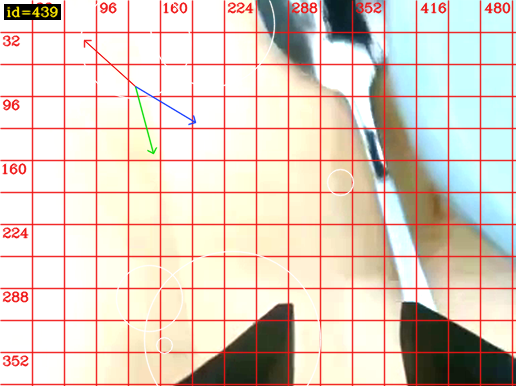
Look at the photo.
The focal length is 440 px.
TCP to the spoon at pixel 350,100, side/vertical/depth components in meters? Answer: It's 0.00 m to the right, 0.05 m up and 0.02 m forward.
